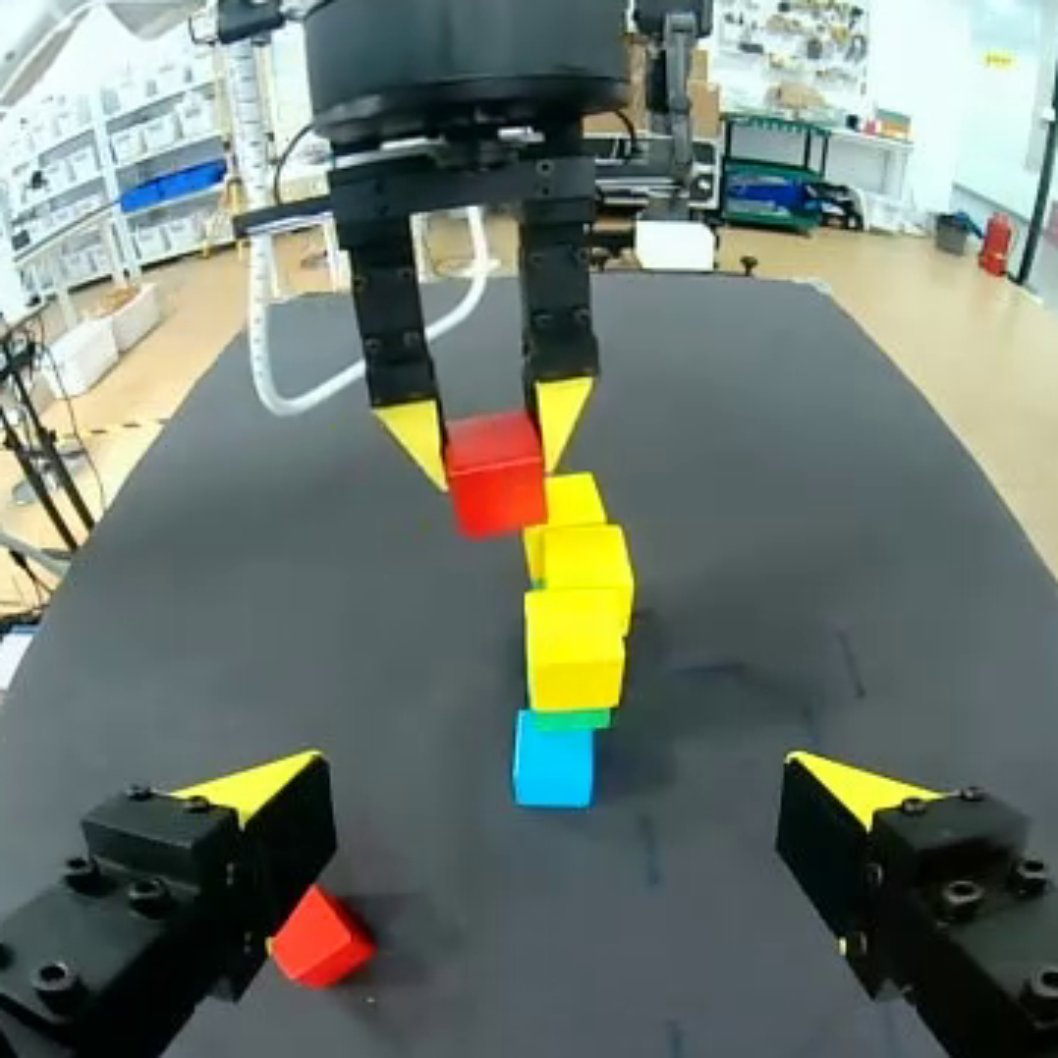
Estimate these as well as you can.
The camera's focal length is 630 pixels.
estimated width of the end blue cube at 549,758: 30 mm
